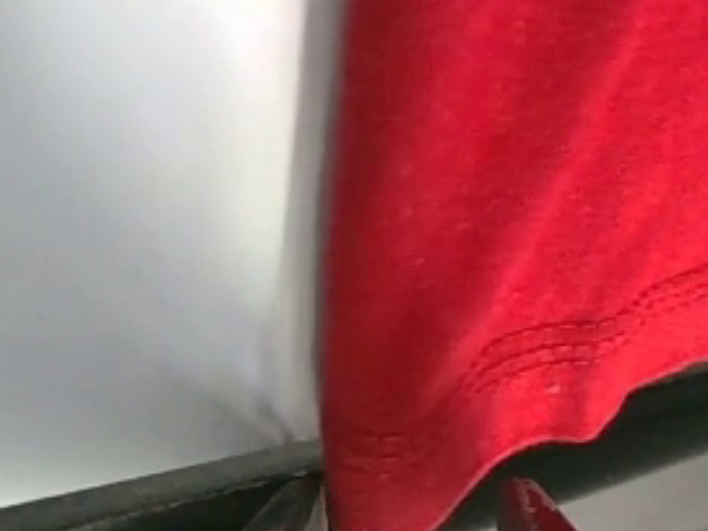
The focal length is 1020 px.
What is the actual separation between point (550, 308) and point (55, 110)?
7.7cm

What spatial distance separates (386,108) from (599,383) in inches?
2.83

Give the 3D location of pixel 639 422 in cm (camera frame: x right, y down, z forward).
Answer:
(6.5, 3.5, 22.6)

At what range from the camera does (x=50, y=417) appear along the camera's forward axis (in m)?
0.11

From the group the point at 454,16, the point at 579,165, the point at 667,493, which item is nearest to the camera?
the point at 454,16

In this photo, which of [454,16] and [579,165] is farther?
[579,165]

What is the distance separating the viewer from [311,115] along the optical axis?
0.10 m

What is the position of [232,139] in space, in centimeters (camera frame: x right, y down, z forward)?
(-1.2, -1.2, 10.2)

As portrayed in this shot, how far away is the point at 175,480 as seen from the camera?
0.15 metres

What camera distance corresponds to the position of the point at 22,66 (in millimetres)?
86

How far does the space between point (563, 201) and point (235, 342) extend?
4.3 cm

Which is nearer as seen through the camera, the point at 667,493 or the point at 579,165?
the point at 579,165

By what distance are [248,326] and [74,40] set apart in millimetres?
43

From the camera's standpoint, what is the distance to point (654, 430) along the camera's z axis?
228 millimetres

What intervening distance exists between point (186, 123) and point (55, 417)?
0.04m

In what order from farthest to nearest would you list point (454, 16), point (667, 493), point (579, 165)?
1. point (667, 493)
2. point (579, 165)
3. point (454, 16)

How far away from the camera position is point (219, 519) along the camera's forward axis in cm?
15.8

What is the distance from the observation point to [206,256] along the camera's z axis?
0.11m

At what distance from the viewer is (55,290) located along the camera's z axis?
10.2 centimetres

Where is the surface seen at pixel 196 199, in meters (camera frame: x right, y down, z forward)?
(-0.016, -0.007, 0.104)

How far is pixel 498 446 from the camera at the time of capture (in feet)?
0.50

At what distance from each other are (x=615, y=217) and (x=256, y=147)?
5.6cm
